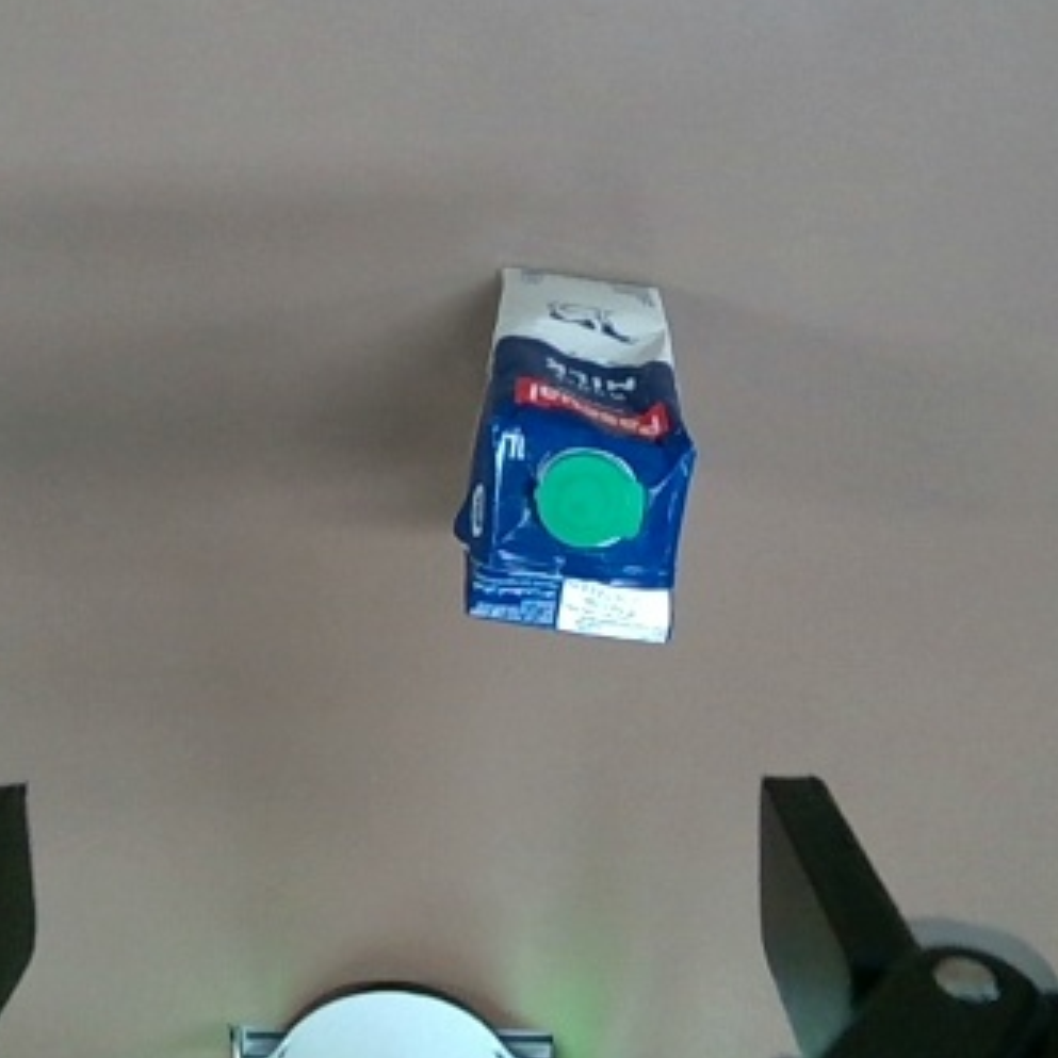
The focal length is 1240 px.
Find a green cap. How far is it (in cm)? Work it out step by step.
Position in the image: (586, 497)
Edge pixels: (535, 498), (644, 498)
Span in the image = 644 − 535 = 109 px
Physical span ≈ 3.5 cm
Depth = focal length × physical span / span in the image = 1240 × 3.5 / 109 = 39.8 cm
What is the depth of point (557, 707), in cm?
65.3
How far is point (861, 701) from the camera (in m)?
0.648
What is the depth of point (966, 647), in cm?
63.9
